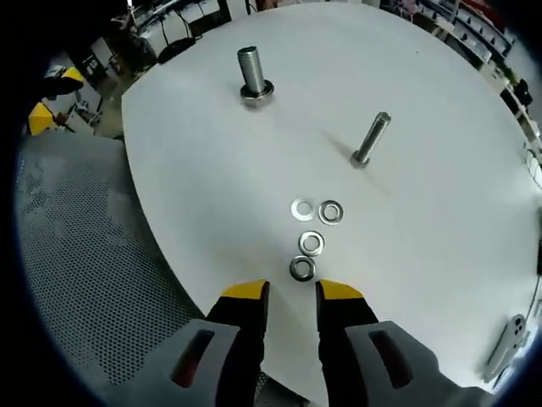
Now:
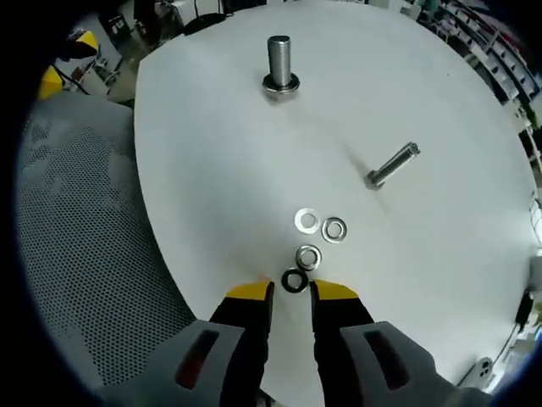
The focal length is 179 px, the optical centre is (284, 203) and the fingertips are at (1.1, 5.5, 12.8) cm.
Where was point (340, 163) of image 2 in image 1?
[323, 150]
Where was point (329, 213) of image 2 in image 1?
[322, 198]
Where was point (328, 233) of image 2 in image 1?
[325, 216]
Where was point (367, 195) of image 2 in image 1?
[355, 174]
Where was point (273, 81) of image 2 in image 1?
[250, 90]
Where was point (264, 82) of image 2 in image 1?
[241, 93]
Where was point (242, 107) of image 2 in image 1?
[225, 118]
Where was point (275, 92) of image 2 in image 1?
[253, 100]
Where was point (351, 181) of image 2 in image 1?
[337, 164]
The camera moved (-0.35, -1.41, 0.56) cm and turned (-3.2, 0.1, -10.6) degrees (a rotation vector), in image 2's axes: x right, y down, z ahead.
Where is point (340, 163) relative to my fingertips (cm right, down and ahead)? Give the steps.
Same point in image 1: (323, 150)
Lens distortion: small
Corrected for the turn = (323, 150) rotated by (3.2, -0.1, 10.6) degrees = (334, 147)
Parallax in y = 147 − 163 = -16 px
Pixels from centre = 147 − 203 = -56 px
Depth = (focal length × move down − pixels from centre × move ahead) ÷ parallax = (179 × (-1.41) − (-56) × 0.56) ÷ (-16) = (-252.39 − (-31.36)) ÷ (-16) = -221.03 ÷ (-16) = 13.8 cm
Right of the camera ≈ 4.5 cm
Down from the camera ≈ -3.3 cm
Offset = (right, down, depth) − fingertips = (4.5, -3.3, 13.8) − (1.1, 5.5, 12.8) = (3.4, -8.8, 1.0) cm
Between the fingers? no
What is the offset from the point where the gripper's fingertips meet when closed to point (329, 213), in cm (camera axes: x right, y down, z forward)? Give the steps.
Same point in image 1: (322, 198)
Lens distortion: small
Corrected for the turn = (322, 198) rotated by (3.2, -0.1, 10.6) degrees = (323, 195)
Parallax in y = 195 − 213 = -18 px
Pixels from centre = 195 − 203 = -8 px
Depth = (focal length × move down − pixels from centre × move ahead) ÷ parallax = (179 × (-1.41) − (-8) × 0.56) ÷ (-18) = (-252.39 − (-4.48)) ÷ (-18) = -247.91 ÷ (-18) = 13.8 cm
Right of the camera = (x − centre x) × depth ÷ focal length = (329 − 284) × 13.8 ÷ 179 = 3.5 cm
Down from the camera = (y − centre y) × depth ÷ focal length = (213 − 203) × 13.8 ÷ 179 = 0.8 cm
Offset = (right, down, depth) − fingertips = (3.5, 0.8, 13.8) − (1.1, 5.5, 12.8) = (2.4, -4.7, 1.0) cm
Between the fingers? no
